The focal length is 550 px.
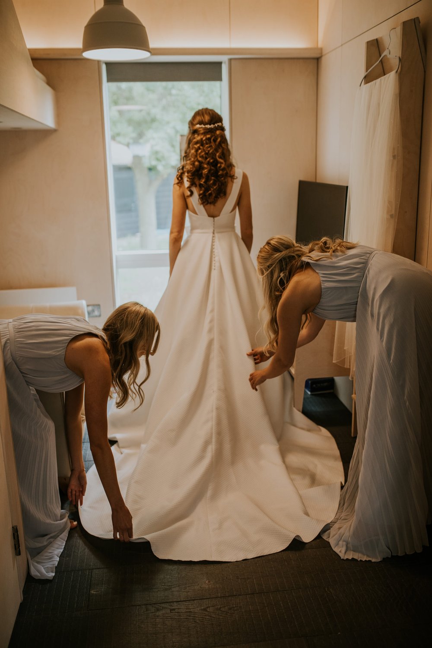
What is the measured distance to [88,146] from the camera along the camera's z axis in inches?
163

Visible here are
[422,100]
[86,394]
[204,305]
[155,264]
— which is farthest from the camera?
[155,264]

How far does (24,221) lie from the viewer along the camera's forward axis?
419 centimetres

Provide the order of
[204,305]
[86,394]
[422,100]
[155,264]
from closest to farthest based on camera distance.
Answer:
[86,394] → [422,100] → [204,305] → [155,264]

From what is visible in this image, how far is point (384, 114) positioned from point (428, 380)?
4.21ft

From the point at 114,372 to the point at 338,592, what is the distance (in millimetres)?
1149

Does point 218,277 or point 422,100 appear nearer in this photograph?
point 422,100

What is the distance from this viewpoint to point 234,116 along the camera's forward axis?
418 centimetres

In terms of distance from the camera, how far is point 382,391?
82.0 inches

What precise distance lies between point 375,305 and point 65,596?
1554 mm

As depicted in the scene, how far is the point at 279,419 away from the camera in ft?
10.0

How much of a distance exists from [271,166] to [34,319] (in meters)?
2.74

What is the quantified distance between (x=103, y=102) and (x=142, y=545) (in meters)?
3.17

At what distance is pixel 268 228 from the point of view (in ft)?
14.5

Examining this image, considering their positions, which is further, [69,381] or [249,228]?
[249,228]

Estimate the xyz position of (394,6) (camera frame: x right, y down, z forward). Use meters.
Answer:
(0.88, -1.58, 2.75)

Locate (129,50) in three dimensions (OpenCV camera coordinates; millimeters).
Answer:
(-490, -1547, 3133)

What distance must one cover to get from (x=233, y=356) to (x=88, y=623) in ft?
4.64

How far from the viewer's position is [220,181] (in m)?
3.05

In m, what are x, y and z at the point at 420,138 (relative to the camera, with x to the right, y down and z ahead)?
(0.94, -0.85, 2.54)

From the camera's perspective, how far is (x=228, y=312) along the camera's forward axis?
117 inches

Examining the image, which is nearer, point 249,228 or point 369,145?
point 369,145

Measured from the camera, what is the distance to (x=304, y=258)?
2.22m
